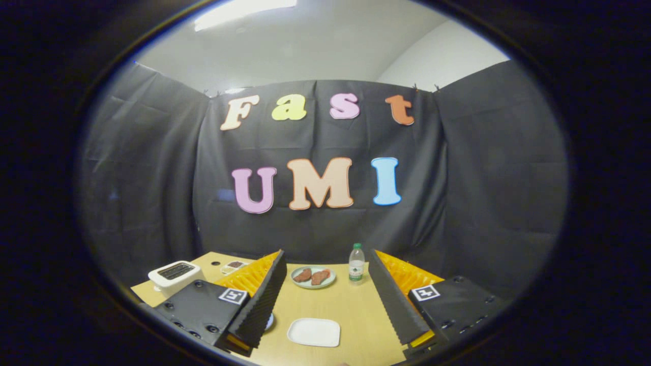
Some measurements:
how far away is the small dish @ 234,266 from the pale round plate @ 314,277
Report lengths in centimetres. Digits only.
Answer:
41.5
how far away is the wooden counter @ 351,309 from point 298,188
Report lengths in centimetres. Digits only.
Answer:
72.5
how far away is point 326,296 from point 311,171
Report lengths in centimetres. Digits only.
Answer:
70.9
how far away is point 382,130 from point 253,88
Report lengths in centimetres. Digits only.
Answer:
100.3
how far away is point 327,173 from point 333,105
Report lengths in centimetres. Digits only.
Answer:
49.3
